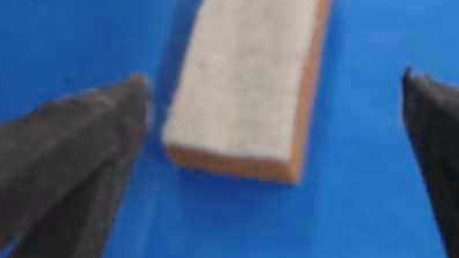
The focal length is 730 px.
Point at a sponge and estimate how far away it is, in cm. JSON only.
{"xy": [249, 76], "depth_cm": 31.1}
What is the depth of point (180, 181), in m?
0.327
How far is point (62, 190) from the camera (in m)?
0.119
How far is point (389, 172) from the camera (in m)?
0.312
